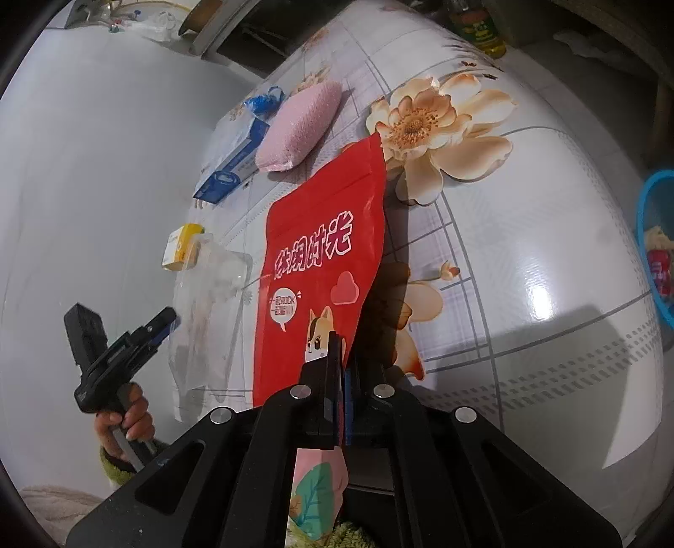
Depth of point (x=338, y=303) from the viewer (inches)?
~4.9 inches.
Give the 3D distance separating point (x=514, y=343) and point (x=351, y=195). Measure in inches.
~4.0 inches.
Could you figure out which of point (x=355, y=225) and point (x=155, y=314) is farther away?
Point (x=155, y=314).
